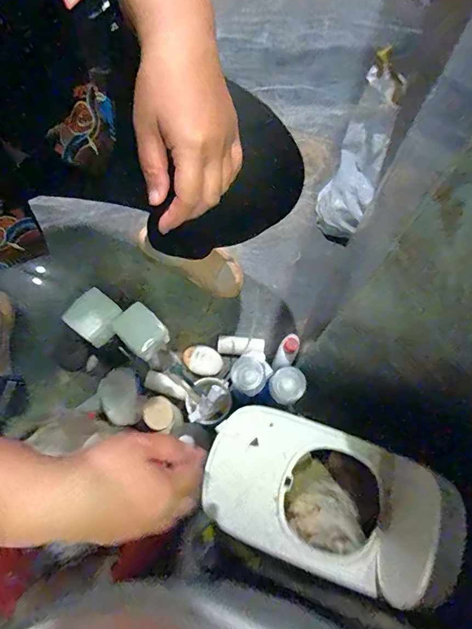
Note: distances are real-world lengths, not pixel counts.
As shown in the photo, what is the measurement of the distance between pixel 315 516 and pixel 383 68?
749 millimetres

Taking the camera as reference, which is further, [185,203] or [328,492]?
[328,492]

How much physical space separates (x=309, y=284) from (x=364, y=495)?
0.458 meters

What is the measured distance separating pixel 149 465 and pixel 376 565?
331 mm

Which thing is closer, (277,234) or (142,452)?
(142,452)

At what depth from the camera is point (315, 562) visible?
1.547ft

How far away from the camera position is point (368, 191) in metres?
0.832

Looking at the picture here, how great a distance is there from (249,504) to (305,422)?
0.390ft

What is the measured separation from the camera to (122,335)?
672mm

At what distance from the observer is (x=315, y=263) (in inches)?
36.25

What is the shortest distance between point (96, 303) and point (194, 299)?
267 mm

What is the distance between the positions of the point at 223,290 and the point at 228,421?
15.79 inches

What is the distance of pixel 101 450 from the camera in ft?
0.970

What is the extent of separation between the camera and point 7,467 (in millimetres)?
269

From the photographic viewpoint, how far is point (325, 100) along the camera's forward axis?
3.426ft

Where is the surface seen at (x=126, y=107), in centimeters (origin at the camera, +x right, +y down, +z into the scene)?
(-11.2, -21.2, 41.9)

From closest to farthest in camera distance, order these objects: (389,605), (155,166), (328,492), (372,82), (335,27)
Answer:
(155,166) → (389,605) → (328,492) → (372,82) → (335,27)

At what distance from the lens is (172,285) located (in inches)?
35.75

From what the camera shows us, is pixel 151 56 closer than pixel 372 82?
Yes

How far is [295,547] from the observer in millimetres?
478

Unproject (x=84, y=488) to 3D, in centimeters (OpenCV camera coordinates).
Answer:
(-10.4, 12.0, 28.2)

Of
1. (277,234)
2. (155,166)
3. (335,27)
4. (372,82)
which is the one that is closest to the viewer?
(155,166)

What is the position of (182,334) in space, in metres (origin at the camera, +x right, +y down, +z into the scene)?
(-0.117, 0.044, 0.904)
